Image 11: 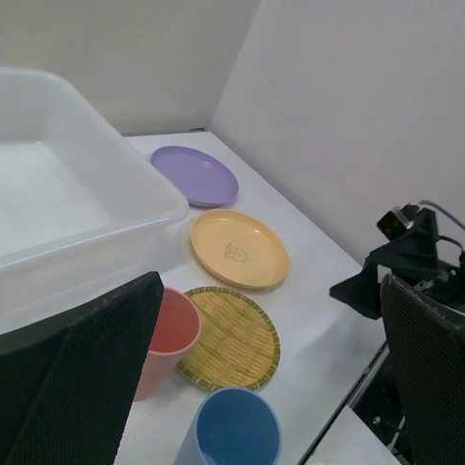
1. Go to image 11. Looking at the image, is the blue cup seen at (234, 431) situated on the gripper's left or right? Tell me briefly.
Going by the photo, left.
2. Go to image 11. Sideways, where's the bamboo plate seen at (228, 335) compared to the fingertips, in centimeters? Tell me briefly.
Estimate: 7.9 centimeters to the left.
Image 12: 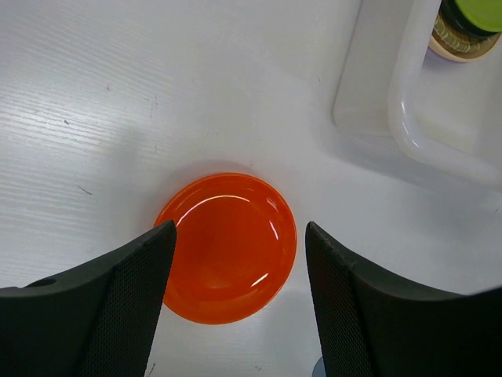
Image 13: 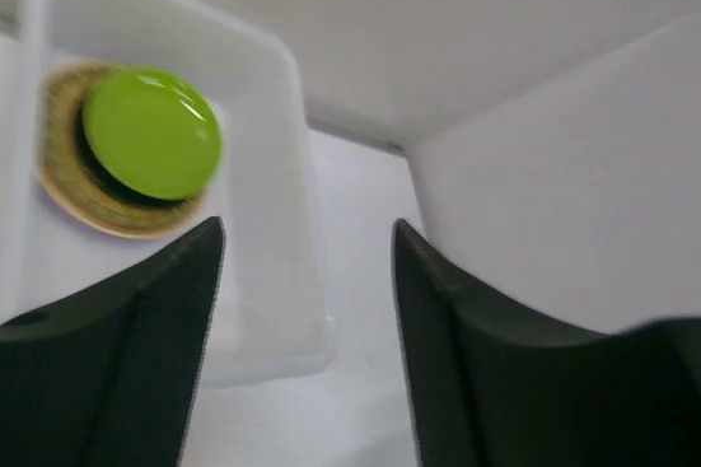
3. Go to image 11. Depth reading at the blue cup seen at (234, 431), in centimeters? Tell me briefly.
Approximately 40.5 centimeters.
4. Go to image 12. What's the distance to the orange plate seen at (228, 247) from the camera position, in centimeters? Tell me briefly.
About 30.9 centimeters from the camera.
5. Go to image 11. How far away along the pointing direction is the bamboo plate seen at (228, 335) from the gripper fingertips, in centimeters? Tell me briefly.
Roughly 16.4 centimeters ahead of the tips.
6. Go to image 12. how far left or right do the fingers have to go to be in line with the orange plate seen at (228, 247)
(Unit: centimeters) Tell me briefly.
Maybe 1.7 centimeters to the left.
